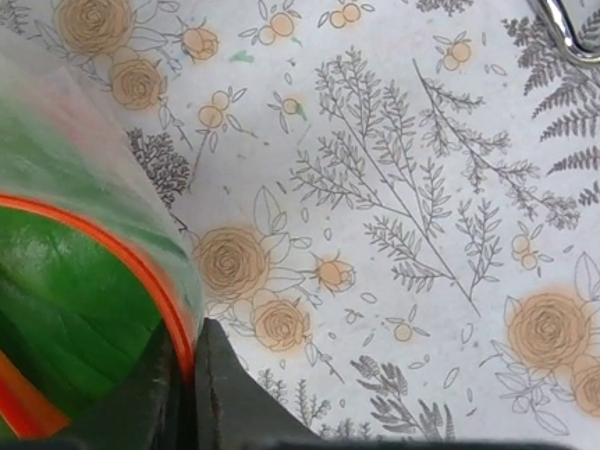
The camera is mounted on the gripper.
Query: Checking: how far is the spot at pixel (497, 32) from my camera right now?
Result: 34.1cm
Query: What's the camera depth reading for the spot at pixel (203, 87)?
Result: 31.5cm
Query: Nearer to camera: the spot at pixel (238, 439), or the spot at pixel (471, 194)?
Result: the spot at pixel (238, 439)
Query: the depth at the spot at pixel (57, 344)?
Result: 12.3cm
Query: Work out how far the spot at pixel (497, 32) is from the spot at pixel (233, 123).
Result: 14.6cm
